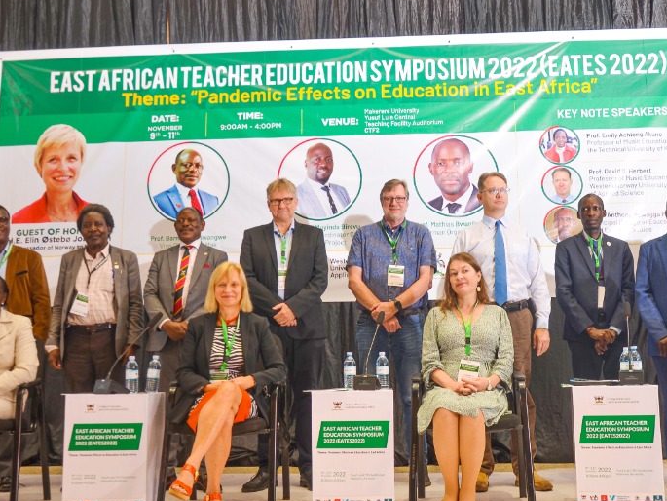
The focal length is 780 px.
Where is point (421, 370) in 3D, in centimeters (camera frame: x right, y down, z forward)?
(45, 61, 395)

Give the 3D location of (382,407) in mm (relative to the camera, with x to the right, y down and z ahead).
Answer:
(222, 713, 3529)

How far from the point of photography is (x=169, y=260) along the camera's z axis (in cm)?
466

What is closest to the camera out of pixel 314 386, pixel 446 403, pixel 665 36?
pixel 446 403

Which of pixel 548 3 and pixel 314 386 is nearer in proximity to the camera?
pixel 314 386

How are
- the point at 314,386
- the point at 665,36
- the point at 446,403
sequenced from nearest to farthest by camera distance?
the point at 446,403 < the point at 314,386 < the point at 665,36

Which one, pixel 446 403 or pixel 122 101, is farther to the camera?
pixel 122 101

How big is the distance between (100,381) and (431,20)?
3369 mm

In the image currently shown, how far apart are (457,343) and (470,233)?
111cm

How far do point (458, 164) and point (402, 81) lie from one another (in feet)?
2.24

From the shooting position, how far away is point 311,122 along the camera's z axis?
525cm

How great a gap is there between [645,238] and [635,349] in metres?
1.31

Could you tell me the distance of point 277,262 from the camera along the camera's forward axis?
458 cm

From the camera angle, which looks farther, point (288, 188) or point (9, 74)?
point (9, 74)

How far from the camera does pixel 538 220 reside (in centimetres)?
500

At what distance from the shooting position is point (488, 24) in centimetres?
549

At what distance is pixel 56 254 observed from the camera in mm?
5235

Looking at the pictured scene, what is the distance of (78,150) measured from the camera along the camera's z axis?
17.6 ft

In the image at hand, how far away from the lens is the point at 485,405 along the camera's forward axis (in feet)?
11.5

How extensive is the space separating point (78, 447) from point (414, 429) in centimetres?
155

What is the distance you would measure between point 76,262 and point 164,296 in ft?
1.73

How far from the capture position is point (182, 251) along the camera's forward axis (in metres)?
4.68

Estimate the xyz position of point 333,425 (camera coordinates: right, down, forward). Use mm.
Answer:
(1, 790, 3528)
